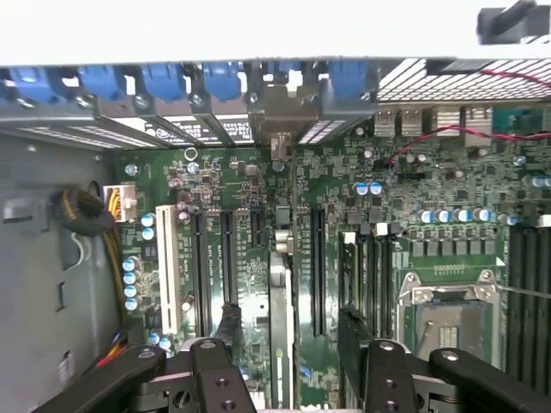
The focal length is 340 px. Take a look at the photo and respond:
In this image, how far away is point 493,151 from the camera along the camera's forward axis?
23.6 centimetres

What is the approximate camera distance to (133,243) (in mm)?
232

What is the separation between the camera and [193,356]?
0.096 m

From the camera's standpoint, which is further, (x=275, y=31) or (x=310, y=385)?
(x=310, y=385)

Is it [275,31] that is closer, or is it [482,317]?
[275,31]

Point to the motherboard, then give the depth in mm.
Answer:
[430,189], 237 mm

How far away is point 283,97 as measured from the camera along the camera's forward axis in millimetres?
123

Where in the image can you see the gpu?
(279,292)

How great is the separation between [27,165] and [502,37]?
0.185 m

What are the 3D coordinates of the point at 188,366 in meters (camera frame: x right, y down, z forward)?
(-0.024, 0.043, 0.093)

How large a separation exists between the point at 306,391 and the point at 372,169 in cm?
16.7

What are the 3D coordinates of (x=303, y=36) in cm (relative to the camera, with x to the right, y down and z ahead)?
(0.7, -4.2, 8.1)

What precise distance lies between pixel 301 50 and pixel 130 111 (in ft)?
0.247

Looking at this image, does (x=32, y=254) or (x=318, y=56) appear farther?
(x=32, y=254)

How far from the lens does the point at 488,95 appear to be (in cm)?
18.7

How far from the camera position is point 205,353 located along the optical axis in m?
0.097

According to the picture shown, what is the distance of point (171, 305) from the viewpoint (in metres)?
0.225

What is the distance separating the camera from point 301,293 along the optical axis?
0.783 ft

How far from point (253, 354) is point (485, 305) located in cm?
17.2
